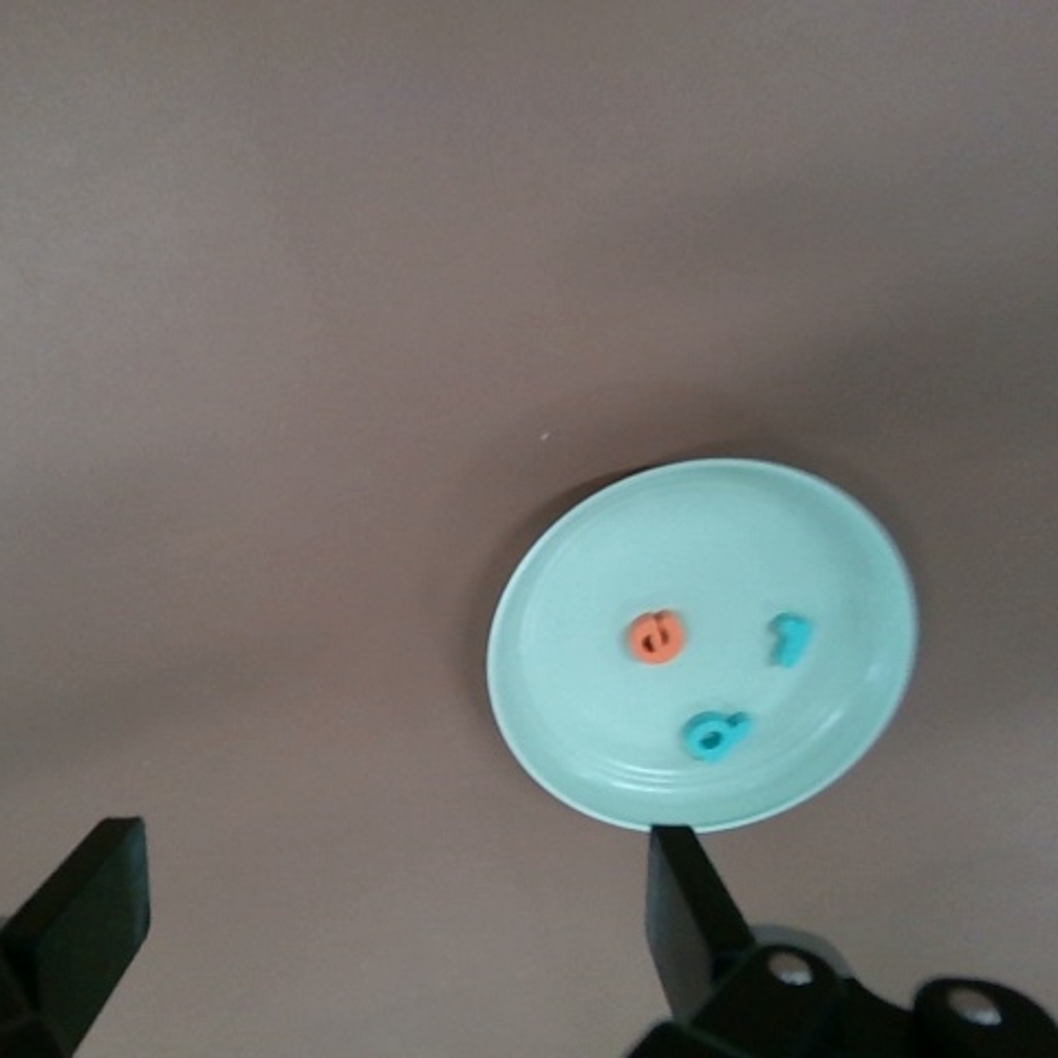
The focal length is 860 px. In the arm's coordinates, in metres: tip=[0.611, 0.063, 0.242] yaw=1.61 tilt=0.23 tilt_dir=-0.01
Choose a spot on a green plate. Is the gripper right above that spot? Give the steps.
Green plate: pixel (600, 719)
Going straight down, the gripper lands at: (437, 486)
Gap right in the picture ~ 0.080 m
Gap up in the picture ~ -0.124 m
Picture right, in the arm's axes = (cos(yaw), sin(yaw)) = (cos(1.61), sin(1.61)) = (-0.039, 0.999)
Picture up, in the arm's axes = (-sin(yaw), cos(yaw)) = (-0.999, -0.039)
Move = gap right * picture right + gap up * picture up = 0.080 * (-0.039, 0.999) + (-0.124) * (-0.999, -0.039) = (0.121, 0.085) m
Goal = tip + move = (0.611, 0.063) + (0.121, 0.085) = (0.732, 0.148) m
Distance to move = sqrt(0.121**2 + 0.085**2) = 0.148 m
Lined up (within 0.02 m)? 0.148 >= 0.02, so no
